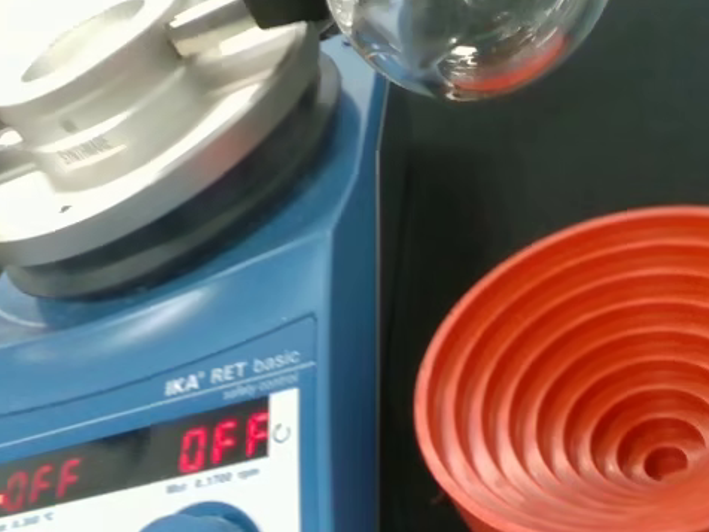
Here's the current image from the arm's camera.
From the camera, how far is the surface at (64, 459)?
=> approx. 10.2 inches
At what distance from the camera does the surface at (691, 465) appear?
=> approx. 8.6 inches
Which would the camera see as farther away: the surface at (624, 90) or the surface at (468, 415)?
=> the surface at (624, 90)
